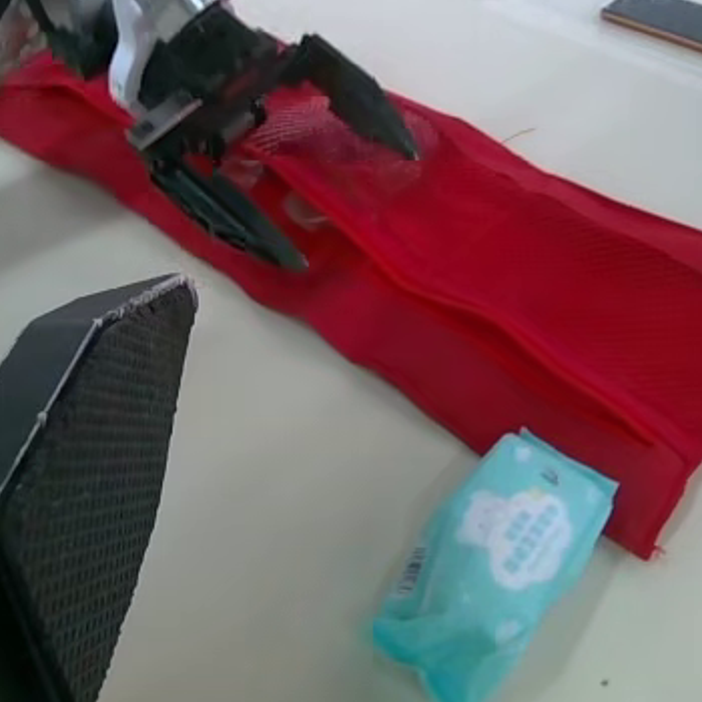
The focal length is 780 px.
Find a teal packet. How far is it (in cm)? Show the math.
Pixel: (508, 542)
Opposite edges: (416, 668), (569, 459)
Span in pixels = √((569 - 416)² + (668 - 459)²) = 259 px
Physical span ≈ 8.4 cm
Depth = focal length · physical span / span in pixels = 780 · 8.4 / 259 = 25.3 cm
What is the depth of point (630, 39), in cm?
58.3
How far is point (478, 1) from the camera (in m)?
0.62
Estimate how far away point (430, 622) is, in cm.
22.6
